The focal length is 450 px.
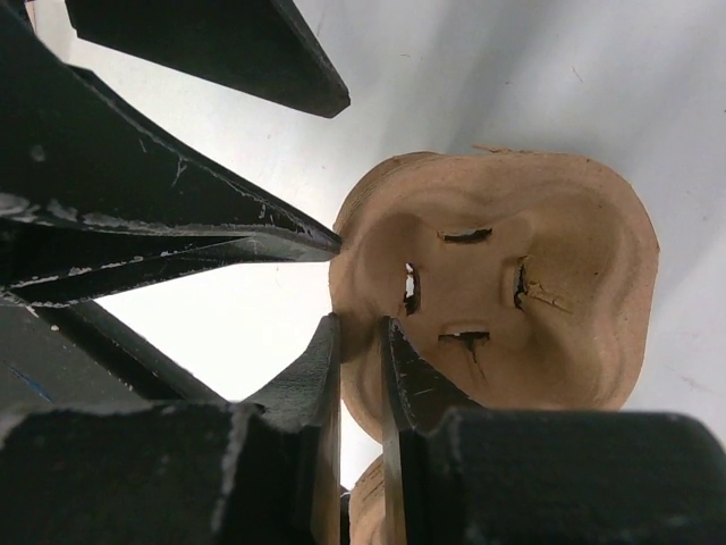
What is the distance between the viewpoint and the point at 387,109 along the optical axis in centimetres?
20.8

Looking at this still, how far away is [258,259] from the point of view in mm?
127

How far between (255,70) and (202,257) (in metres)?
0.057

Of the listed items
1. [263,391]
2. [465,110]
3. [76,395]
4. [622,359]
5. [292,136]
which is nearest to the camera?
[263,391]

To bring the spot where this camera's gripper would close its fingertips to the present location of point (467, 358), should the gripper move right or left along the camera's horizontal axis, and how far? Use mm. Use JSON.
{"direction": "right", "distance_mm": 42}

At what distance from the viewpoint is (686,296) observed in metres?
0.180

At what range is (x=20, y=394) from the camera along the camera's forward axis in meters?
0.347

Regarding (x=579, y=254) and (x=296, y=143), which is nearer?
(x=579, y=254)

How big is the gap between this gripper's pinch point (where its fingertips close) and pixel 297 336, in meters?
0.112

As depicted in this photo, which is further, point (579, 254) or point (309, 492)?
point (579, 254)

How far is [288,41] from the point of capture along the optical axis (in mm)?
118

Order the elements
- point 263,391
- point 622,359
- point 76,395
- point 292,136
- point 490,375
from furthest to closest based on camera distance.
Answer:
point 76,395, point 292,136, point 490,375, point 622,359, point 263,391

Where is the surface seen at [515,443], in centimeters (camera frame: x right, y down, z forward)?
(1.1, 1.3, 3.1)

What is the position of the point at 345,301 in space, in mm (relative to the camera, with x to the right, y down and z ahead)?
(-7, 11, 143)

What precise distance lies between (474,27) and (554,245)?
0.100 meters

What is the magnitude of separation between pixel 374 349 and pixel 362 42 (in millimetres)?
144

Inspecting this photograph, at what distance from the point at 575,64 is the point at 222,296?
0.217m

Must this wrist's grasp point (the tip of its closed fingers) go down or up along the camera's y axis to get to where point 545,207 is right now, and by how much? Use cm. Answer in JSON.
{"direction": "up", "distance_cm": 3.7}

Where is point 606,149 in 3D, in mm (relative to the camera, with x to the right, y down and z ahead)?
(98, -48, 181)

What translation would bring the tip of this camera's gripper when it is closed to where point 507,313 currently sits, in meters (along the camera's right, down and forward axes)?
(0.060, 0.003, 0.036)

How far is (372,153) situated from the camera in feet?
0.705

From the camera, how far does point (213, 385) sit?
0.929ft

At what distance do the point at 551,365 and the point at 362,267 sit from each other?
0.089 metres

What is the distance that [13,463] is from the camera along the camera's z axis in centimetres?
3.1

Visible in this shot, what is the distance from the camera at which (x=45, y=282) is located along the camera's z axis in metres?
0.101

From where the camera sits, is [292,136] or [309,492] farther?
[292,136]

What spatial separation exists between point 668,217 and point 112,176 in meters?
0.195
